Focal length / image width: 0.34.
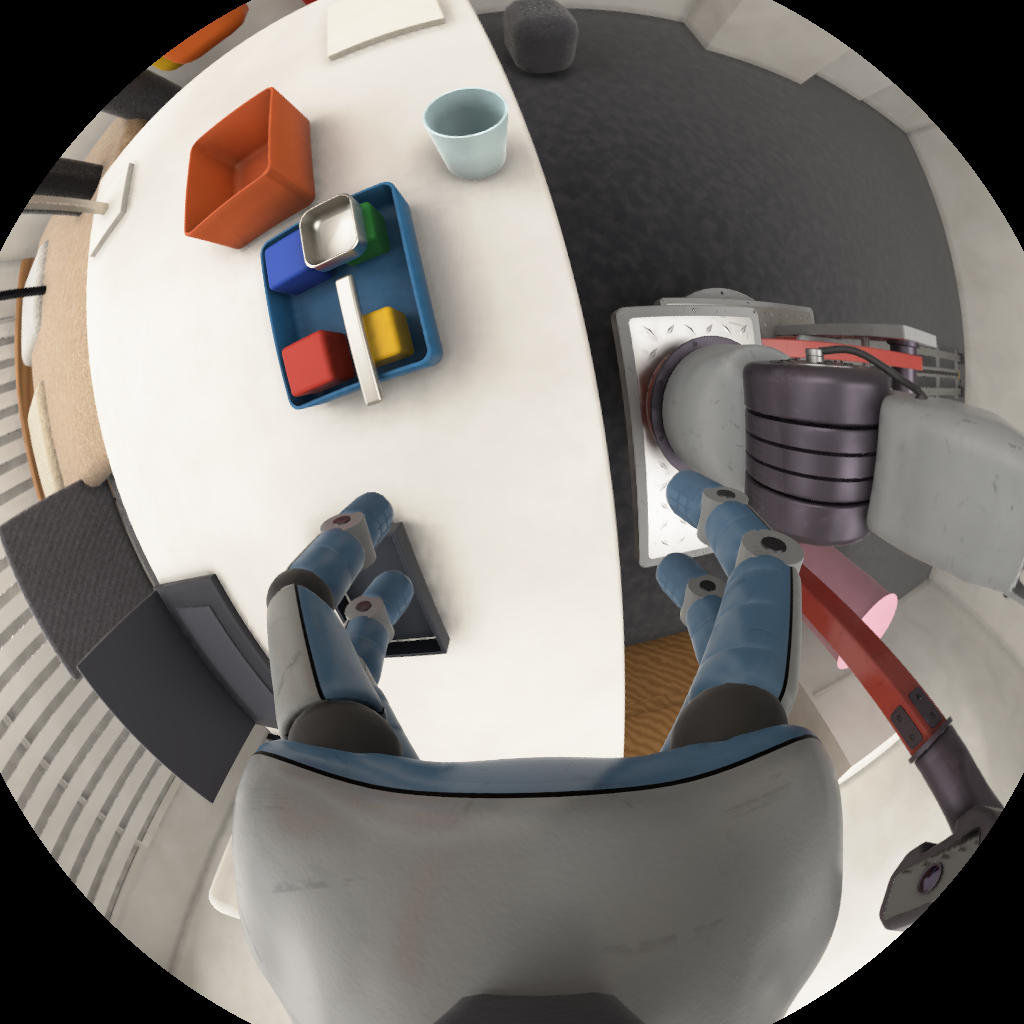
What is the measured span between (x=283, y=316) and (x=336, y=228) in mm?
84

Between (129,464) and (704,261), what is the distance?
4.770 ft

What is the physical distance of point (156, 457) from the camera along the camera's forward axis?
27.3 cm

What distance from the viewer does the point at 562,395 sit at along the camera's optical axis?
25.4cm

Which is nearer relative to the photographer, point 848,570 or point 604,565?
point 604,565

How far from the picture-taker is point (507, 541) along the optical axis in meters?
0.304

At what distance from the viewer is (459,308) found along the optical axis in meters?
0.229

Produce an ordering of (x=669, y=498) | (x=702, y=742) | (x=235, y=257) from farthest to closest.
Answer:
(x=235, y=257) → (x=669, y=498) → (x=702, y=742)

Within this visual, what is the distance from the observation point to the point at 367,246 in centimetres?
17.8

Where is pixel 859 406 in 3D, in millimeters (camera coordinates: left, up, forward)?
(-207, 63, 125)

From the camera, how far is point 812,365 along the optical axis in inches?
5.83

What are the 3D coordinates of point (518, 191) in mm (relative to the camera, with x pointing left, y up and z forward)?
(-5, 249, 187)

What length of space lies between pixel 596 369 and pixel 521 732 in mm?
923

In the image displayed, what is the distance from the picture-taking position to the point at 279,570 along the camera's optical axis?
1.071ft

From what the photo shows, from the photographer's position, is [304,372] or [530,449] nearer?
[304,372]

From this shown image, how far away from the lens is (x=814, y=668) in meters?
1.059

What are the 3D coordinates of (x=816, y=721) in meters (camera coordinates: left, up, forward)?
(-1.301, -0.895, 0.871)

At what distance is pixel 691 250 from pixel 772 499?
1.056 m

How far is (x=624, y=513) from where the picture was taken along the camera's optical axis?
1.113 meters

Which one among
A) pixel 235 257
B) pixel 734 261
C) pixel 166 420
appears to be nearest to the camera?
pixel 235 257

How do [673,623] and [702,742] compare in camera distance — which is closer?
[702,742]

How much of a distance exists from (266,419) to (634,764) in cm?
35.5

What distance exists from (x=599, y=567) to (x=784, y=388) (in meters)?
0.219
